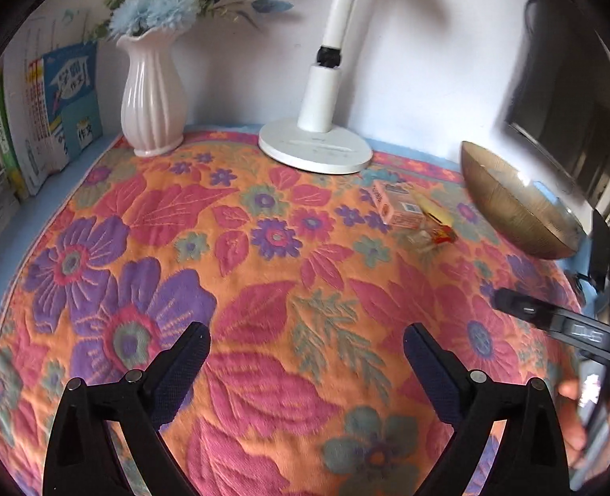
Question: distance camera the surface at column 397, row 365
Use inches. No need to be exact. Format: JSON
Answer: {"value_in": 5}

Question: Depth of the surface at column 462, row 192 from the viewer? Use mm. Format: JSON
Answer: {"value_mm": 330}

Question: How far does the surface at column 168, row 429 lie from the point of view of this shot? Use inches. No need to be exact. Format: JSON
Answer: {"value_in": 3}

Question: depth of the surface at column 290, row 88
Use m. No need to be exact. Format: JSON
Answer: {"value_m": 0.35}

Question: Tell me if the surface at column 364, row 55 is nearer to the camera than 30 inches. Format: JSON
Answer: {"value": true}

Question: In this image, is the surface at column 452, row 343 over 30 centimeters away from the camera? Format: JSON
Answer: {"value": false}

